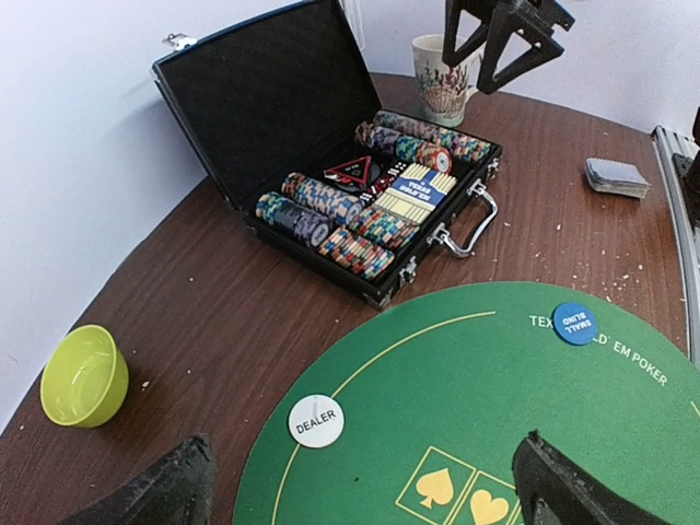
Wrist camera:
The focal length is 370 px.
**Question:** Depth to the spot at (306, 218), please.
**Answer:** 0.388 m

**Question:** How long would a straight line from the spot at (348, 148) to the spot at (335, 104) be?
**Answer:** 0.071 m

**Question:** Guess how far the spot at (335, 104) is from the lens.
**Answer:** 0.496 m

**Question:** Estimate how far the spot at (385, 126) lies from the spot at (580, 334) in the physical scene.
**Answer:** 0.381 m

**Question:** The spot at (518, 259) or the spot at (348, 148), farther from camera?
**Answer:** the spot at (348, 148)

